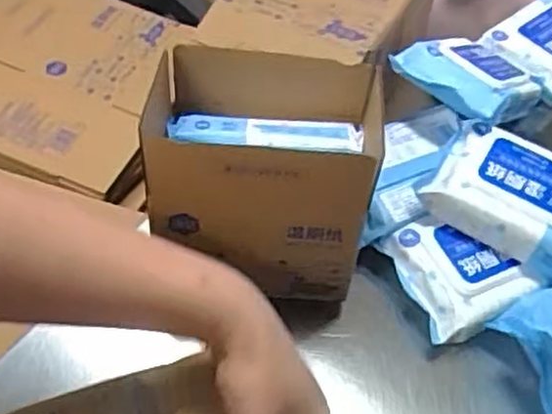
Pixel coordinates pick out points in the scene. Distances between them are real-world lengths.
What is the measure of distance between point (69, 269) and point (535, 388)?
1.243 ft

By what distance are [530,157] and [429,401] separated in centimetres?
22.0

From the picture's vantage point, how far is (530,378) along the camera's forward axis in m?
0.562

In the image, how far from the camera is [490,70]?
26.35 inches

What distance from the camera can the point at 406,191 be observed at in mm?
608

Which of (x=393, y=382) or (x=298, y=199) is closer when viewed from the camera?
(x=298, y=199)

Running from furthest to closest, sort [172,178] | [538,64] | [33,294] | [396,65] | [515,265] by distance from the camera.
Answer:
[538,64] → [396,65] → [515,265] → [172,178] → [33,294]

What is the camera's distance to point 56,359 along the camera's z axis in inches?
22.19

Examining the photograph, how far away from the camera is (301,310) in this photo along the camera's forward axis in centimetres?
58.7

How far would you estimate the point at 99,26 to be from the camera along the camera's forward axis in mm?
812

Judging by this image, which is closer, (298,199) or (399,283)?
(298,199)

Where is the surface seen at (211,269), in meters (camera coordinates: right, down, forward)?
(-0.038, 0.036, 0.419)

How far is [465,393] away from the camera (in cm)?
58.1

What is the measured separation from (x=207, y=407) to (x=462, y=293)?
22.9 cm

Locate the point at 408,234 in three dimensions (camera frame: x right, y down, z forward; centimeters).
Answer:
(11.1, 2.3, 59.6)

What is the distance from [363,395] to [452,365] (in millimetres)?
81

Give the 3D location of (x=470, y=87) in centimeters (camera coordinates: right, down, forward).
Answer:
(16.9, -10.4, 62.3)

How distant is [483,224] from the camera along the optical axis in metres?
0.570

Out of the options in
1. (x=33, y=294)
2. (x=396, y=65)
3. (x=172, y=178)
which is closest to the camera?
(x=33, y=294)

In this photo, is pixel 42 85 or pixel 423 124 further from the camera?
pixel 42 85

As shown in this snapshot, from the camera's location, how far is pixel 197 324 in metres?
0.413

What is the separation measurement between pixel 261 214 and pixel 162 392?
0.137 meters

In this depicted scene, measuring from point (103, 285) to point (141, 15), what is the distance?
50.8cm
